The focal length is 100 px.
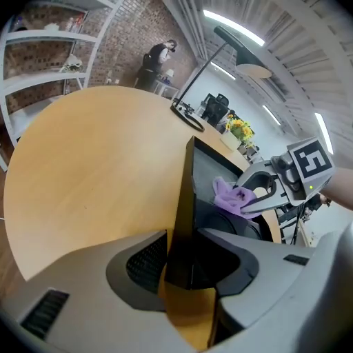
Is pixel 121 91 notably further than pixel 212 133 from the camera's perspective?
No

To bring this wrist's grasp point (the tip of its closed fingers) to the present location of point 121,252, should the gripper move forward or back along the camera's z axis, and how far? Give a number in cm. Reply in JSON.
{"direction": "back", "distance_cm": 5.2}

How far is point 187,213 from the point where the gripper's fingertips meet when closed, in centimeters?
1.8

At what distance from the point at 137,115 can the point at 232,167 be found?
1.094 feet

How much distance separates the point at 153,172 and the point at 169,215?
7.4 centimetres

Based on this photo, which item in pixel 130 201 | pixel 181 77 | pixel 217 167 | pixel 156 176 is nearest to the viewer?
pixel 130 201

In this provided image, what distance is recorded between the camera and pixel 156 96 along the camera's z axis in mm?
525

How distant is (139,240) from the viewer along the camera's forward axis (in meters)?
0.079

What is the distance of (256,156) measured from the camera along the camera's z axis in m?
3.954

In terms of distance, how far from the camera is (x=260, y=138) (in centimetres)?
390.6

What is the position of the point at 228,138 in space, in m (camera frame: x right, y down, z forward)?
(0.301, -0.224, 0.543)

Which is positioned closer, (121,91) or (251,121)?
(121,91)

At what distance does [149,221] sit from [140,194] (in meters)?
0.039

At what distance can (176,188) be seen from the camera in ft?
0.574

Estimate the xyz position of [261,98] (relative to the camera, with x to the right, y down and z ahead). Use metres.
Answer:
(3.556, -3.313, 2.966)

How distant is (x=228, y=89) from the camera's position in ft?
11.335

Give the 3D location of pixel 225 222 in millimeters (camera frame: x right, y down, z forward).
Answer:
(80, 77, 153)

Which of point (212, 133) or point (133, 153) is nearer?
point (133, 153)

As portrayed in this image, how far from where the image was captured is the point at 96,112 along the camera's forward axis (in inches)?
7.93

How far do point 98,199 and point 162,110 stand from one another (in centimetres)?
43.3

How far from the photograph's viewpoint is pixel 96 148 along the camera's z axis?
0.481 ft

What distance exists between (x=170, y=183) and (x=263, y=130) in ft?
18.856

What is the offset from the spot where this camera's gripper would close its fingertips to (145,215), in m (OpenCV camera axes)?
(-0.054, -0.003, 0.013)

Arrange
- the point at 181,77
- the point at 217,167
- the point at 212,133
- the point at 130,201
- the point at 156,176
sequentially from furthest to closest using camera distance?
the point at 181,77 → the point at 212,133 → the point at 217,167 → the point at 156,176 → the point at 130,201

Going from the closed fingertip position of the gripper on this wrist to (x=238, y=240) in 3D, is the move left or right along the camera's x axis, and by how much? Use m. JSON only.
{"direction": "right", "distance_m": 0.033}

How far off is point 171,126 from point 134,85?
2750 millimetres

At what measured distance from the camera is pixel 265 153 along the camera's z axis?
153.41 inches
